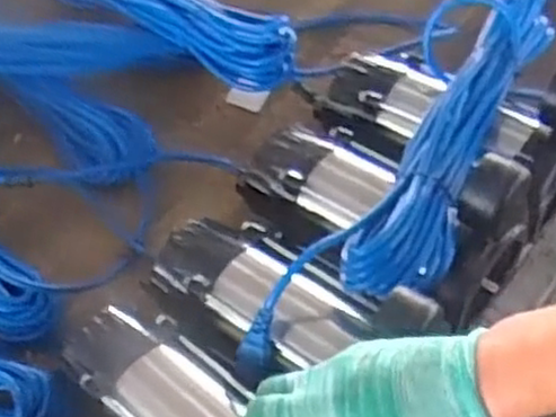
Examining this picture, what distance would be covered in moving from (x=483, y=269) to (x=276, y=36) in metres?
0.300

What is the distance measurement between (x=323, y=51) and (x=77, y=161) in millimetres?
304

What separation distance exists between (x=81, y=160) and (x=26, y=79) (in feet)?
0.390

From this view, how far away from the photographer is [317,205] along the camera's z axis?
2.262 ft

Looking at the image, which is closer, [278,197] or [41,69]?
[278,197]

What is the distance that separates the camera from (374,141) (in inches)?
30.09

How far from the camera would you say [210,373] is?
57.5 cm

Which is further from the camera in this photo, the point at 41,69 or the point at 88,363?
the point at 41,69

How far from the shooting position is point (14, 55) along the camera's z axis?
2.711 ft

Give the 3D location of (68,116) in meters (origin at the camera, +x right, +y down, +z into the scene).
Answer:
(-0.211, -0.090, 0.811)

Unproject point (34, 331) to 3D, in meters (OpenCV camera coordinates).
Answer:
(-0.206, 0.104, 0.657)

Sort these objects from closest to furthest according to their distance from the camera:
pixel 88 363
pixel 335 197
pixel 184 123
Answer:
pixel 88 363 < pixel 335 197 < pixel 184 123

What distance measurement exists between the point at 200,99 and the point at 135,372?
14.51 inches

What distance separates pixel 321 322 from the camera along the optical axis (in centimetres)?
61.4

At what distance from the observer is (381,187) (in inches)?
27.21

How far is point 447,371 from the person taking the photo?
1.378 feet

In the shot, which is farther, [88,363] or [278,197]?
[278,197]

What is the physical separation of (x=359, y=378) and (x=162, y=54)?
1.709ft

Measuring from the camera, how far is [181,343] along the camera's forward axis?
594 millimetres

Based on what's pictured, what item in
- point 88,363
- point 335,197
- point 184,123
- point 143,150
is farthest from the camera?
point 184,123

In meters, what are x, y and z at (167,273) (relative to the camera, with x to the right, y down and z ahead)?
(-0.091, 0.053, 0.644)

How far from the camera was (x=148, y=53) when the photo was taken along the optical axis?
853 millimetres
